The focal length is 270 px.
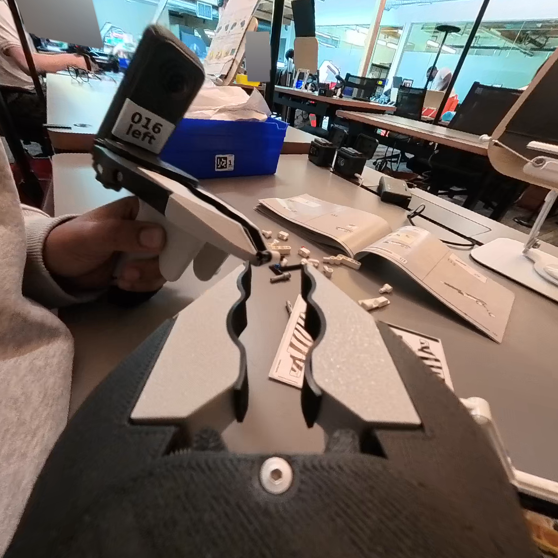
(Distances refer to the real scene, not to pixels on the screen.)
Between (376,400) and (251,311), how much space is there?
7.77 inches

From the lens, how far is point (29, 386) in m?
0.150

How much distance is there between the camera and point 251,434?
16.7 centimetres

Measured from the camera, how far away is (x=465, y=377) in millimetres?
230

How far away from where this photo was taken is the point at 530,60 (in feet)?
15.018

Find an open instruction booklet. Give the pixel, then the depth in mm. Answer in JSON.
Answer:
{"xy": [391, 246], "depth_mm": 346}

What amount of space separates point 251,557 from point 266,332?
0.656 feet

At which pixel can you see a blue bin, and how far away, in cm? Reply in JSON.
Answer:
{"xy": [224, 144], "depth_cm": 50.9}

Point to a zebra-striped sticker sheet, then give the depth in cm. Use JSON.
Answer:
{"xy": [290, 343], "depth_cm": 22.8}

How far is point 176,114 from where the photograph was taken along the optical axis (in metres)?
0.224

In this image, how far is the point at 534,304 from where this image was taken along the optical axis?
1.110 ft

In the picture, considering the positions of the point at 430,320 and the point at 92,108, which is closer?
the point at 430,320

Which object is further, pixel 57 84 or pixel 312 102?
pixel 312 102

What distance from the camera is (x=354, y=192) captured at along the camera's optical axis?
60.5 centimetres

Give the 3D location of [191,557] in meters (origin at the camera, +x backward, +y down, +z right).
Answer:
(-0.039, 0.042, -0.013)

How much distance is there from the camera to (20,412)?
14.0 centimetres

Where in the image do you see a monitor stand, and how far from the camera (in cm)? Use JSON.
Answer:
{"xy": [530, 263], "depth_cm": 42.6}

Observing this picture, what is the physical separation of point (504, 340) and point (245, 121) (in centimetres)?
51.2

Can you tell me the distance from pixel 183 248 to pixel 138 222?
3.9 cm

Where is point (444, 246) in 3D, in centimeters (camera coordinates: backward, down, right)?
(-38.1, -4.5, 23.3)
